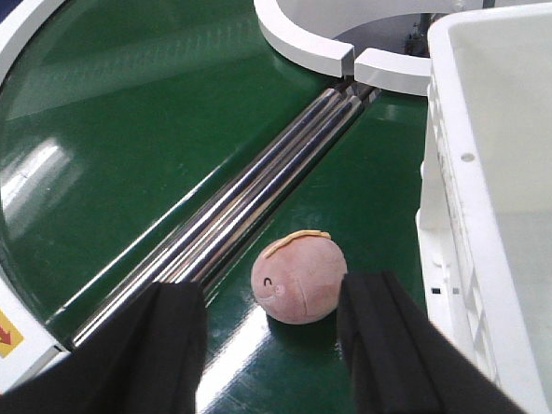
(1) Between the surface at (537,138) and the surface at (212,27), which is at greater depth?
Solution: The surface at (212,27).
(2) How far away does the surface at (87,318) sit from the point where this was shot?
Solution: Roughly 49.9 centimetres.
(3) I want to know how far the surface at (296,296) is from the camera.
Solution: Roughly 40.6 centimetres.
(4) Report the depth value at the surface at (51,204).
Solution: Roughly 61.3 centimetres.
